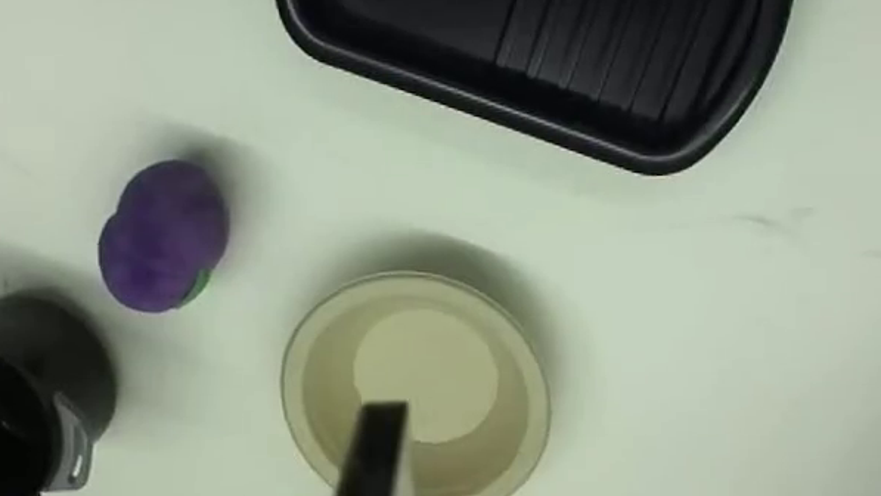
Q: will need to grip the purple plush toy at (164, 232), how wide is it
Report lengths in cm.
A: 6.0 centimetres
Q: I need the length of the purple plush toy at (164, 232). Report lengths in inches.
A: 3.5 inches
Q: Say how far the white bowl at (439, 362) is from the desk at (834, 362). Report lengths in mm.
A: 227 millimetres
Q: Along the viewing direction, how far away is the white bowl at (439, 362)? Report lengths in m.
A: 0.644 metres
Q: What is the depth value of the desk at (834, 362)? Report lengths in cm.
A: 61.2 centimetres
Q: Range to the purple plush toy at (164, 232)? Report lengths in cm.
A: 57.0 centimetres
